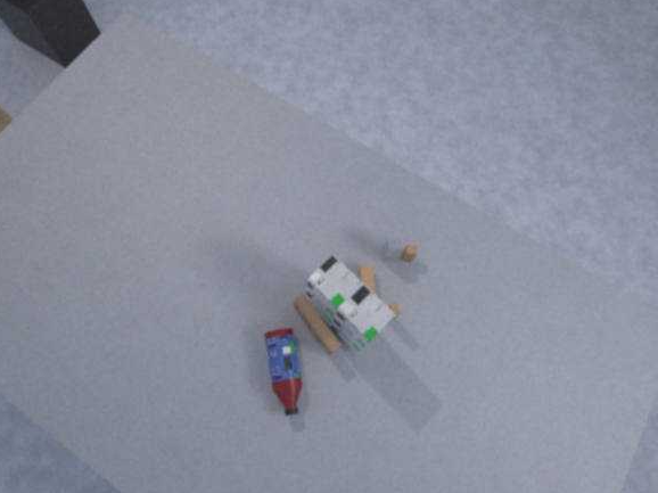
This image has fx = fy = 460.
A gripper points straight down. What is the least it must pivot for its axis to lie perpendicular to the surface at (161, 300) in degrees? ~0°
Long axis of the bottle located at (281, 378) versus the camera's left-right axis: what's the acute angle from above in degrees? ~79°
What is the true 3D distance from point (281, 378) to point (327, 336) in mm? ~133 mm
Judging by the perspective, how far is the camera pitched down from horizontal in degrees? ~72°
